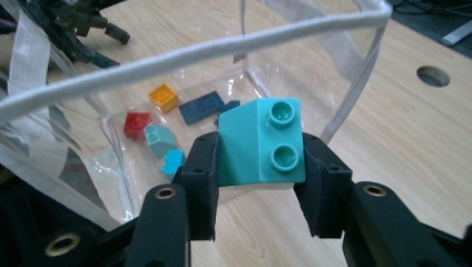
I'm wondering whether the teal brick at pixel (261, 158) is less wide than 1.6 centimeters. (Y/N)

N

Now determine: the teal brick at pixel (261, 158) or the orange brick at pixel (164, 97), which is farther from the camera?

The orange brick

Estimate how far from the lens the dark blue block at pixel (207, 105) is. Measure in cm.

35.6 centimeters

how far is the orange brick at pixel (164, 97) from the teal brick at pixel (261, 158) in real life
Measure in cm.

30.3 centimeters

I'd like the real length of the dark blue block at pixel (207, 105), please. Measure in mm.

60 millimeters

